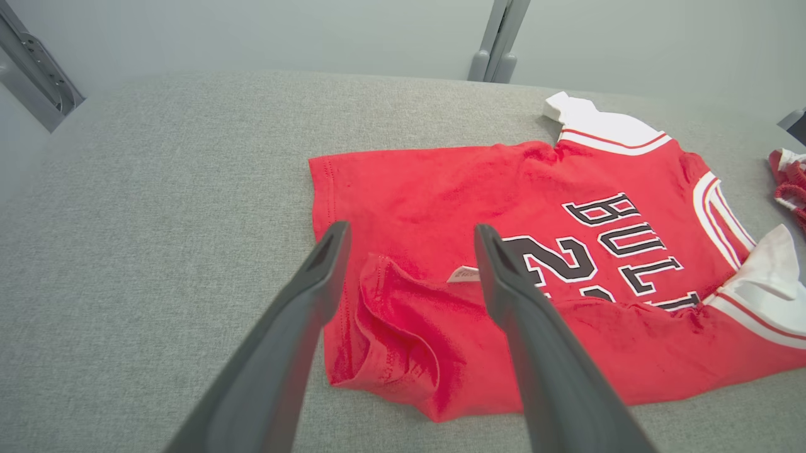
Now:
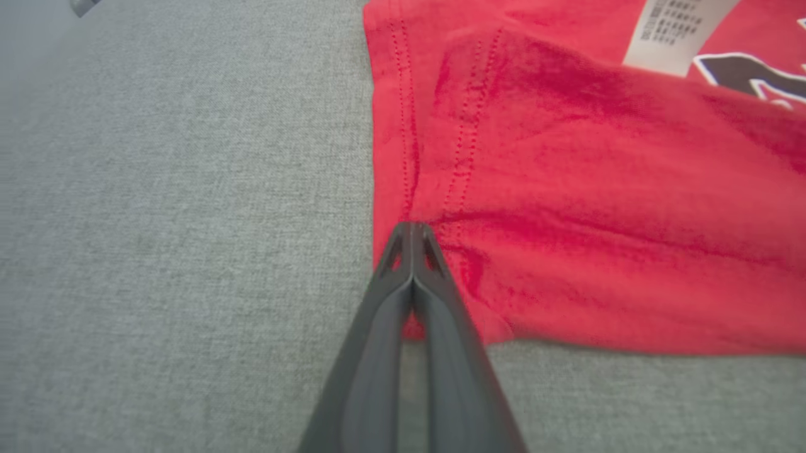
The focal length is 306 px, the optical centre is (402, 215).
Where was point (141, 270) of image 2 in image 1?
[180, 397]
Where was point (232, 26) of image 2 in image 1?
[213, 197]
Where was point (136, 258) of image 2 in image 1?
[174, 390]
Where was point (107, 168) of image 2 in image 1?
[135, 322]
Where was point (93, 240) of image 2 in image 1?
[138, 378]
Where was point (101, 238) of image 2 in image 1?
[144, 376]
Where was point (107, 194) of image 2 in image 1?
[141, 343]
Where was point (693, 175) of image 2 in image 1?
[475, 324]
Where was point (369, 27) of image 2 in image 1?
[314, 221]
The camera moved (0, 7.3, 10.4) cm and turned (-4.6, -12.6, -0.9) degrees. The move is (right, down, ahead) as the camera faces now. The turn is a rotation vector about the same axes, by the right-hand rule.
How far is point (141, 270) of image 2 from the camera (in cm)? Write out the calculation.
Same point in image 1: (180, 397)
Lens distortion: too large to triangulate
Depth by eye ≈ 10.6 cm
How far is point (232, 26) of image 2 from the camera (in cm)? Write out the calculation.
Same point in image 1: (213, 197)
Lens distortion: small
With the camera's turn undone = (213, 197) rotated by (4.6, 12.6, 0.9) degrees = (295, 173)
Parallax in y = 173 - 26 = 147 px
Pixels from centre = 173 - 215 = -42 px
Depth = (focal length * move down - pixels from centre * move ahead) / parallax = (306 * 7.3 - (-42) * 10.4) / 147 = (2233.8 - (-436.8)) / 147 = 2670.6 / 147 = 18.2 cm
